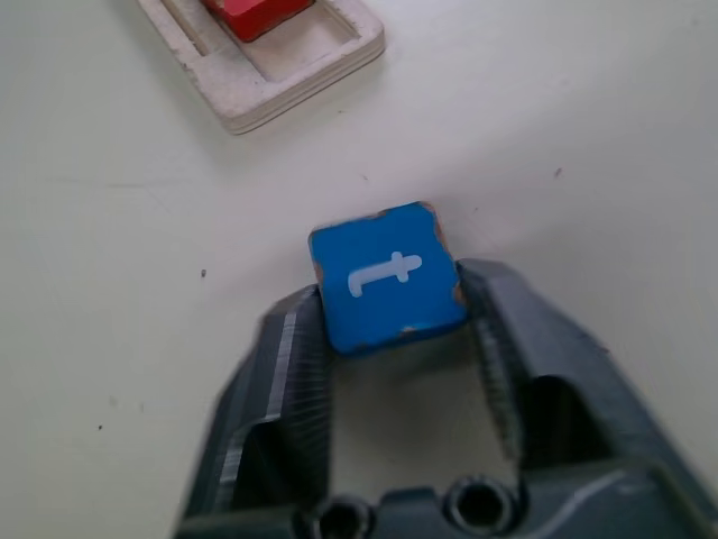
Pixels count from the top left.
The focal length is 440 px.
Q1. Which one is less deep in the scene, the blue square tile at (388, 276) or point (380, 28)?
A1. the blue square tile at (388, 276)

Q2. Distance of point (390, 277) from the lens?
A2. ~9.9cm

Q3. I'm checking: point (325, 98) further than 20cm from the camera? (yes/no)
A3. no

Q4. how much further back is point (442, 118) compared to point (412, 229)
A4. ~2.2cm

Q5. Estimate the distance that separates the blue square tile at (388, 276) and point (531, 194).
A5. ~4.7cm

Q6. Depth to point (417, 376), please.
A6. ~10.2cm

